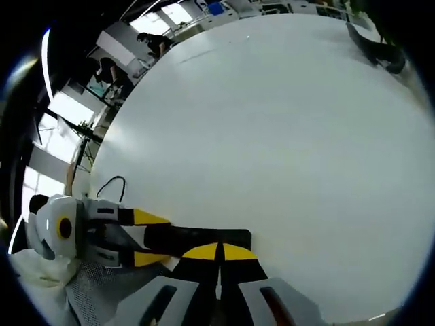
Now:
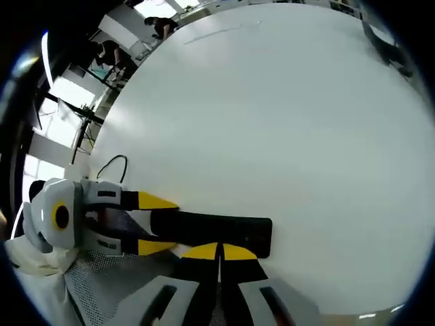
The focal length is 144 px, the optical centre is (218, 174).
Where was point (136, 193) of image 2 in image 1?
[132, 210]
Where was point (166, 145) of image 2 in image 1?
[161, 165]
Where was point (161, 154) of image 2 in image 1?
[156, 174]
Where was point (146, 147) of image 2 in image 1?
[142, 167]
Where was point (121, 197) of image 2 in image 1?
[118, 213]
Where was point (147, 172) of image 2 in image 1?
[143, 192]
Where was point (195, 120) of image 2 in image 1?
[187, 141]
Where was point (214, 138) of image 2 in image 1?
[205, 159]
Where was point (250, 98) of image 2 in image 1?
[238, 117]
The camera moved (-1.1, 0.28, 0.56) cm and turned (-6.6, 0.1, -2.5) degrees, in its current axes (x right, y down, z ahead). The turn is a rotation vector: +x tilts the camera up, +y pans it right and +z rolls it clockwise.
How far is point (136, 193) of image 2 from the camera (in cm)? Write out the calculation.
Same point in image 1: (132, 210)
Lens distortion: too large to triangulate
Depth ≈ 14.2 cm
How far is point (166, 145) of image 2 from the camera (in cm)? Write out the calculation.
Same point in image 1: (161, 165)
Lens distortion: small
With the camera's turn undone = (161, 165) rotated by (6.6, -0.1, 2.5) degrees = (161, 146)
Shift in x = 161 - 166 = -5 px, too small to triangulate
Depth ≈ 21.7 cm
